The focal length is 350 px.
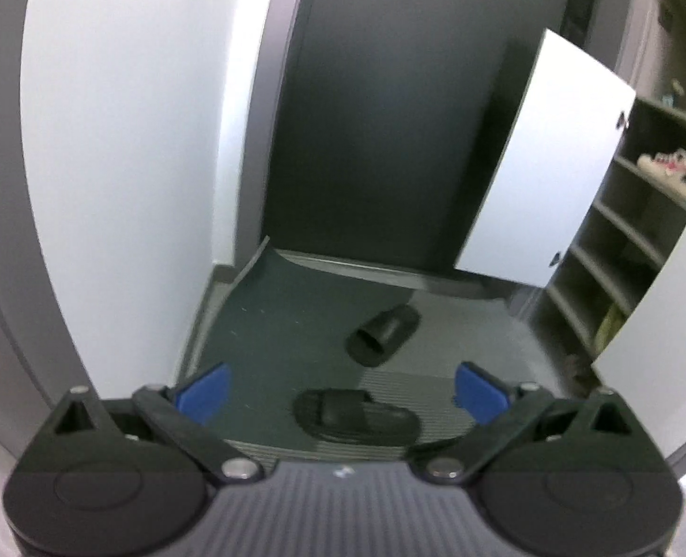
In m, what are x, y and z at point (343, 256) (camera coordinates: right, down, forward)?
(0.002, -0.079, 1.248)

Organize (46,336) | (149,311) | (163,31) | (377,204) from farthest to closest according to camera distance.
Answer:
(377,204) → (149,311) → (163,31) → (46,336)

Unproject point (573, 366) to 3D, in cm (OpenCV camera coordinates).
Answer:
(79.1, 30.1, 99.0)

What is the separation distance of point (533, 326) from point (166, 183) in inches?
49.64

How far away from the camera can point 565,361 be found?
102.8cm

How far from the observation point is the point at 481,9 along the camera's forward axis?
2.492 feet

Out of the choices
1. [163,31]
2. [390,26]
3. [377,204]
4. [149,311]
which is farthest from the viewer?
[377,204]

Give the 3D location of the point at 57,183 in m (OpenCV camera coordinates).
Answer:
(-0.239, -0.080, 0.213)

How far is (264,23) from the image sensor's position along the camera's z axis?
0.673 meters

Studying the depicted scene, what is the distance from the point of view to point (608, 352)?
742mm

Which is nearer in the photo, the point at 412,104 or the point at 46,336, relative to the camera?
the point at 46,336

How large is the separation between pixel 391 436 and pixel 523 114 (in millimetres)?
868

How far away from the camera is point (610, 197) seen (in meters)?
0.874

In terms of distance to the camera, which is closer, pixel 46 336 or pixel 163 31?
pixel 46 336

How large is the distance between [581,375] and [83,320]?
1307 mm

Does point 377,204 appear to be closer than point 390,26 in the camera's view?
No

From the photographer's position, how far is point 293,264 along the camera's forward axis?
1.143 meters

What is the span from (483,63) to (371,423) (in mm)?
1055

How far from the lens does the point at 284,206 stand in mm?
1137

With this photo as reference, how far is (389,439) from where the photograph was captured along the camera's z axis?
71.1 cm

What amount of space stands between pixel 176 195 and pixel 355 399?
570mm

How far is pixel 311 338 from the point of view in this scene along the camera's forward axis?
91.6 cm

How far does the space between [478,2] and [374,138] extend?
1.878 feet
